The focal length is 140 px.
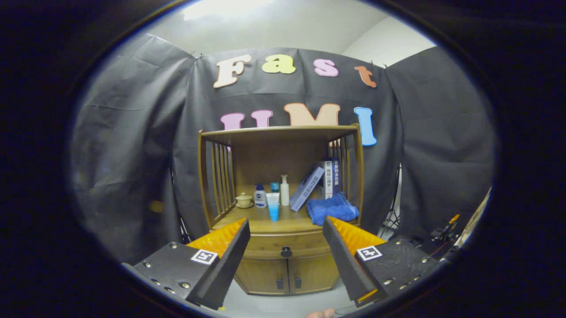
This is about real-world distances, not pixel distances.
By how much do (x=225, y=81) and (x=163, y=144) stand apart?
23.65 inches

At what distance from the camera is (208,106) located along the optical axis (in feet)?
2.436

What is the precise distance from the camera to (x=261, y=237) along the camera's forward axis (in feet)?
1.381

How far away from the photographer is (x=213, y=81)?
736 mm

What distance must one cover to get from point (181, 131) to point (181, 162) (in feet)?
0.697

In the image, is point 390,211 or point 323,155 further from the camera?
point 390,211

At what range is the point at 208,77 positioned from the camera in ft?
2.372

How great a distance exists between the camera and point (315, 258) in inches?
16.59

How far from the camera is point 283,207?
0.693 m

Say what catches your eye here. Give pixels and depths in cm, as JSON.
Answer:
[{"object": "drawer", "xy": [283, 247], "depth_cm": 40.6}]

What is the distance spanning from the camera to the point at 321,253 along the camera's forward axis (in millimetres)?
417

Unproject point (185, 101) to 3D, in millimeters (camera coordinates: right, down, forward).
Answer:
(-647, -469, 673)

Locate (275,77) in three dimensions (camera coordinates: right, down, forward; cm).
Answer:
(-7.0, -67.0, 79.2)

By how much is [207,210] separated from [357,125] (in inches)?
24.50

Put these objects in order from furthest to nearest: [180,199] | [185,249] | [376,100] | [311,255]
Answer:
[376,100] → [180,199] → [311,255] → [185,249]

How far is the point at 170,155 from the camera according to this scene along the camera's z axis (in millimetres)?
639

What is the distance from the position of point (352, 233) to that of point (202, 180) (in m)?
0.453

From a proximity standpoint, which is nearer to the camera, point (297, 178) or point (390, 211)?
point (297, 178)
